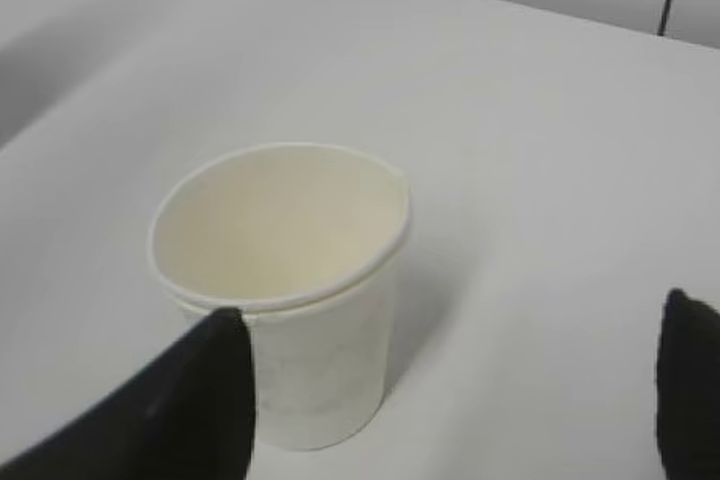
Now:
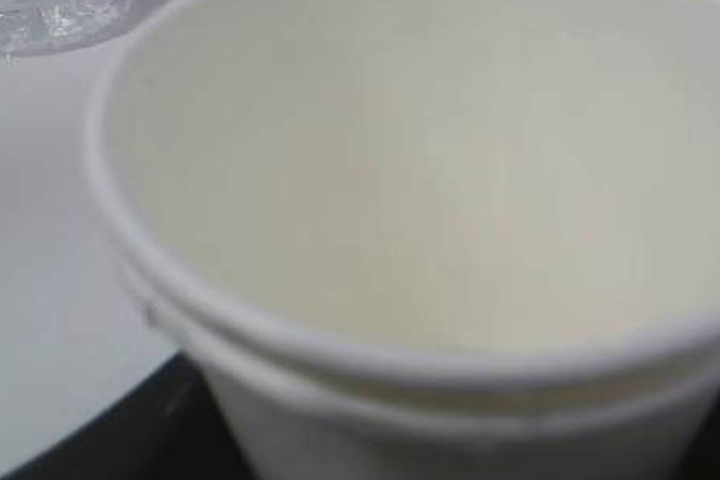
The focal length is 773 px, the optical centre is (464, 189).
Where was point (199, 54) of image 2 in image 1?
[207, 203]
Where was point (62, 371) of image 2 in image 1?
[102, 365]
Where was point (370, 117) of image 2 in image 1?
[261, 204]
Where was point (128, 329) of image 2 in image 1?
[126, 335]
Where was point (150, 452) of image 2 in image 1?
on the gripper
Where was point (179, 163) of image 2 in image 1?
[210, 246]
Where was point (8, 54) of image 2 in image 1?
out of view
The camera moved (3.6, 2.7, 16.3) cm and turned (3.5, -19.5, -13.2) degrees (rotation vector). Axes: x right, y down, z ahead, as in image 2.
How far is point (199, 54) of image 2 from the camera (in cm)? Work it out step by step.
Match in image 1: (207, 203)
Lens distortion: small
Without the rotation = (207, 203) rotated by (-3.5, 19.5, 13.2) degrees = (475, 222)
Parallax in x = 475 - 199 = 276 px
Pixels from centre = 475 - 464 = 11 px
Depth = (focal length · move right - pixels from centre · move ahead) / parallax = (773 · 3.6 - 11 · 16.3) / 276 = (2782.8 - 179.3) / 276 = 2603.5 / 276 = 9.4 cm
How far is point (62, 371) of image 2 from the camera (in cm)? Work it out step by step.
Match in image 1: (102, 365)
Lens distortion: small
Without the rotation = (102, 365) rotated by (-3.5, 19.5, 13.2) degrees = (352, 344)
Parallax in x = 352 - 62 = 290 px
Pixels from centre = 352 - 464 = -112 px
Depth = (focal length · move right - pixels from centre · move ahead) / parallax = (773 · 3.6 - (-112) · 16.3) / 290 = (2782.8 - (-1825.6)) / 290 = 4608.4 / 290 = 15.9 cm
